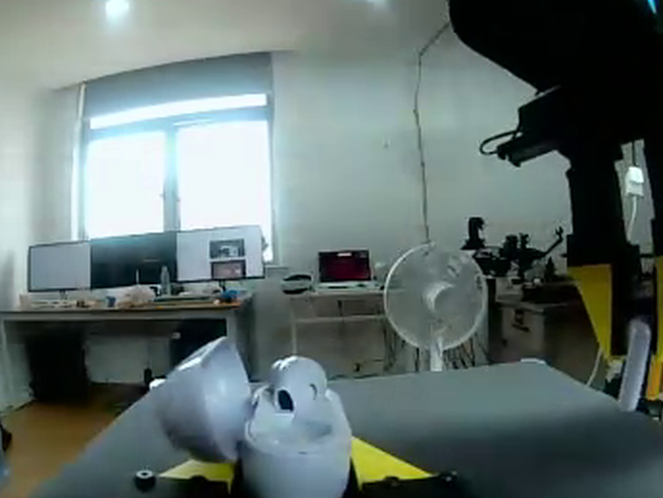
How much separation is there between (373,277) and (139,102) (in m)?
2.188

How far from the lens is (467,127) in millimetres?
2852

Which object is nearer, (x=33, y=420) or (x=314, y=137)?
(x=33, y=420)

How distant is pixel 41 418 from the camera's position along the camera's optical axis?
1941 mm

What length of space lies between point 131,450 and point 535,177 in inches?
122.87

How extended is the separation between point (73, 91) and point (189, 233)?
1753mm

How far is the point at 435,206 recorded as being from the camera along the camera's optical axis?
111.35 inches

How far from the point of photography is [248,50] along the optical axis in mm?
2697

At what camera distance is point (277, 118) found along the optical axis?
2.806m

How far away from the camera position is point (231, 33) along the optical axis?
8.063 feet

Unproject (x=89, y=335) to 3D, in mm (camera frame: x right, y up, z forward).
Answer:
(-1789, -615, 2566)

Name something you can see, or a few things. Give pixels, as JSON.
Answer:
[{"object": "case", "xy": [293, 429]}]

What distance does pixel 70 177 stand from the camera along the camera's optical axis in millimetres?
2651

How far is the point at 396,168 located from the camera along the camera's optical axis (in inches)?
111.70

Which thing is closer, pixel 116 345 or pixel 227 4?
pixel 227 4

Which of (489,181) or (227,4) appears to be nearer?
(227,4)

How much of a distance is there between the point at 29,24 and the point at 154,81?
113.5 cm

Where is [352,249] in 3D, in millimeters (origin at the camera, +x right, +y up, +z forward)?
(147, 1, 2815)
